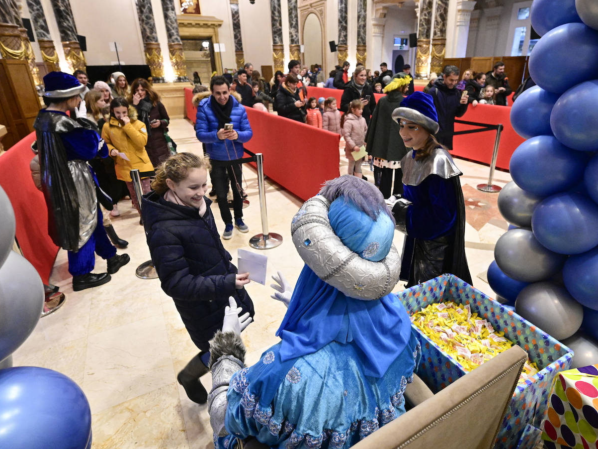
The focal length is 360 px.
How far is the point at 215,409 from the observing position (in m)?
1.19

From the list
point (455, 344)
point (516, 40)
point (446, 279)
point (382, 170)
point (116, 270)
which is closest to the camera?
point (455, 344)

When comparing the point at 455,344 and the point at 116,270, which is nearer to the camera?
the point at 455,344

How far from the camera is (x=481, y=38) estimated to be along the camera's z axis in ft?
48.3

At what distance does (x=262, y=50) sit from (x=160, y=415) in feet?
70.0

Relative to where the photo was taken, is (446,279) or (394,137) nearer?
(446,279)

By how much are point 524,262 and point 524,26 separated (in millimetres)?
15351

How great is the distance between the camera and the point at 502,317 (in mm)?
1756

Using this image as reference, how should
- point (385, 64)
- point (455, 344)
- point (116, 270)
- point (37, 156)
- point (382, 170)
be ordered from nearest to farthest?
point (455, 344)
point (37, 156)
point (116, 270)
point (382, 170)
point (385, 64)

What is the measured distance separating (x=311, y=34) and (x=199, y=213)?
2116 centimetres

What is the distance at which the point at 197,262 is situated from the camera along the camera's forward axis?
1773 mm

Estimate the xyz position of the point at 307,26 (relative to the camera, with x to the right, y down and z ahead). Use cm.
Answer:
(54, -1108, 2019)

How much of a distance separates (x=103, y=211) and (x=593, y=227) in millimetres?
4499

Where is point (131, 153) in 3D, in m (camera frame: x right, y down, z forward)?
(-1.87, -0.79, 4.11)

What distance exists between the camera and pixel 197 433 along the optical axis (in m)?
2.02

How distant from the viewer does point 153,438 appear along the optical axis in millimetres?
2007

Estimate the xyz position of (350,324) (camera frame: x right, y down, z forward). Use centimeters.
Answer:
(14, 28, 98)

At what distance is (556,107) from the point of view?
163 centimetres

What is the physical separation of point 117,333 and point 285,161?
345cm

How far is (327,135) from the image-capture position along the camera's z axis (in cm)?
423

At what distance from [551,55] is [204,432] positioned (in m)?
2.62

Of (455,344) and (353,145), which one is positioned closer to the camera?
(455,344)

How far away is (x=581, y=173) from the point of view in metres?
1.73
